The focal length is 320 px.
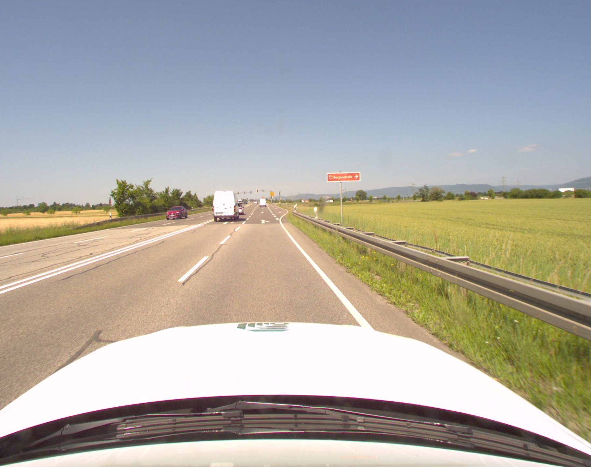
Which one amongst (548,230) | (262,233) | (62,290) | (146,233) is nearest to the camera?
(62,290)

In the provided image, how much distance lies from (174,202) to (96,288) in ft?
205

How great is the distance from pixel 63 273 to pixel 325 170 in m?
10.7

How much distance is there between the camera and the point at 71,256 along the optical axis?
30.3 ft

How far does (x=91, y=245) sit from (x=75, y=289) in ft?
25.6

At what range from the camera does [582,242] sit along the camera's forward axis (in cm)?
1546

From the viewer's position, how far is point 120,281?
620 centimetres

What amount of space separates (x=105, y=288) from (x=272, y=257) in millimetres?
4602

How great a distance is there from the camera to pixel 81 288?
18.2 ft

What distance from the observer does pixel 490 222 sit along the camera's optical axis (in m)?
29.0

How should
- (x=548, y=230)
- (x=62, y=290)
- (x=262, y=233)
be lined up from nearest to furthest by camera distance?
1. (x=62, y=290)
2. (x=262, y=233)
3. (x=548, y=230)

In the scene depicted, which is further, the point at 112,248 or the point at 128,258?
the point at 112,248

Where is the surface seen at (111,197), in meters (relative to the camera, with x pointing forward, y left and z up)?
(38.63, 24.12, 4.63)

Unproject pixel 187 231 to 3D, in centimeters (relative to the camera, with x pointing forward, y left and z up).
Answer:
(1788, 633, 14)

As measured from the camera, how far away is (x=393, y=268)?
6813mm

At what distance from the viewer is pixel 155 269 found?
7.38 metres

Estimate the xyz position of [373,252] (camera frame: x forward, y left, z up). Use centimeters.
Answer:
(801, -184, -42)

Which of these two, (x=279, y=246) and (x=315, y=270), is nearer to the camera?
(x=315, y=270)

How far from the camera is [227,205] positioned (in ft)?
84.5

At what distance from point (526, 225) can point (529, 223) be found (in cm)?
88

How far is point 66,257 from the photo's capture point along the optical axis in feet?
30.2

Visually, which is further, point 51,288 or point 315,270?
point 315,270

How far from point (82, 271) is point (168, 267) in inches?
77.3
